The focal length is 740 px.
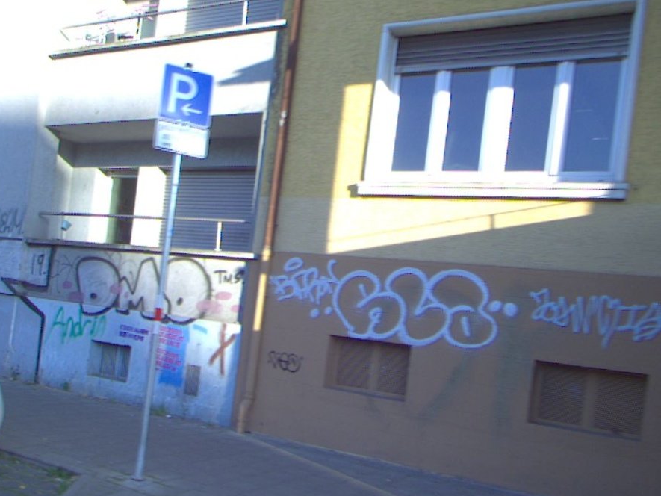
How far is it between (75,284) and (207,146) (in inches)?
220

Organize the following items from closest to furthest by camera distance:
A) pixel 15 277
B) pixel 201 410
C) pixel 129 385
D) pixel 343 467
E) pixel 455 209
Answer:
pixel 343 467 → pixel 455 209 → pixel 201 410 → pixel 129 385 → pixel 15 277

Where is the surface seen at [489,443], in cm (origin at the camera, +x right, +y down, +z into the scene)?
(159, 188, 731)

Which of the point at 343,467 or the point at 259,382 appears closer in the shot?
the point at 343,467

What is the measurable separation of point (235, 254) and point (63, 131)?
333cm

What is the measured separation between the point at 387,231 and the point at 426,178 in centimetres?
71

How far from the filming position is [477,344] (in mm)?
7525

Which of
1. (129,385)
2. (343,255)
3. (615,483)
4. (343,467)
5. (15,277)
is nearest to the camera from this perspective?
(615,483)

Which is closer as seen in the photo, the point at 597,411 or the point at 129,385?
the point at 597,411

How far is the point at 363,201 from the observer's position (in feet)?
27.7

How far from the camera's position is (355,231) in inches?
331

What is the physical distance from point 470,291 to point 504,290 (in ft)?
1.17

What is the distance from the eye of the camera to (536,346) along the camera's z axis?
23.8 ft

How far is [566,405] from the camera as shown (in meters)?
7.26

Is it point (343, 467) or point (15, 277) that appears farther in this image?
point (15, 277)

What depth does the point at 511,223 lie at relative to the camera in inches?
300

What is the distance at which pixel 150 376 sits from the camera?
9.54 meters

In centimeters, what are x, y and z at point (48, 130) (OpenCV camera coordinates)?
(-436, -174, 1141)

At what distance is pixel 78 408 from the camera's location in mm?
8916

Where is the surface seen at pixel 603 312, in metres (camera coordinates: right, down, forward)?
(2.53, 0.59, 7.02)

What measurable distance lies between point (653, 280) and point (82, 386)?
735cm

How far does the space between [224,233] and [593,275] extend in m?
5.50

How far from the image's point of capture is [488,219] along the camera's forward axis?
25.3 ft
